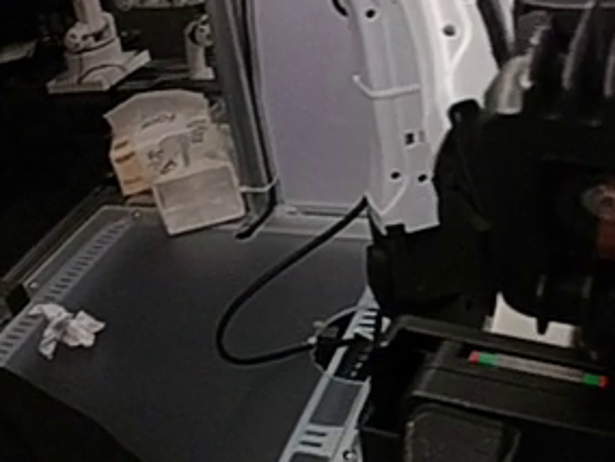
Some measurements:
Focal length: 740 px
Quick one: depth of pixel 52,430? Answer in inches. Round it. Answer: 21 inches
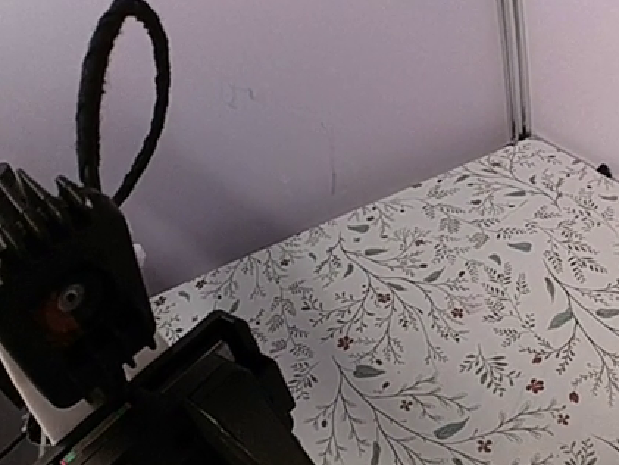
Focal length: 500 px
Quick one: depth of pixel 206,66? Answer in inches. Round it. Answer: 25 inches
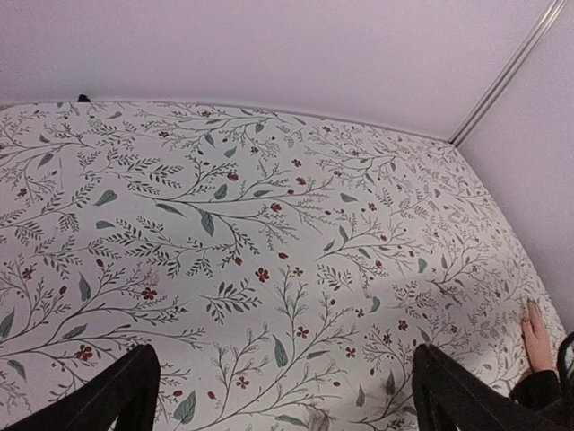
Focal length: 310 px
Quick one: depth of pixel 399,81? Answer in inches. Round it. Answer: 24 inches
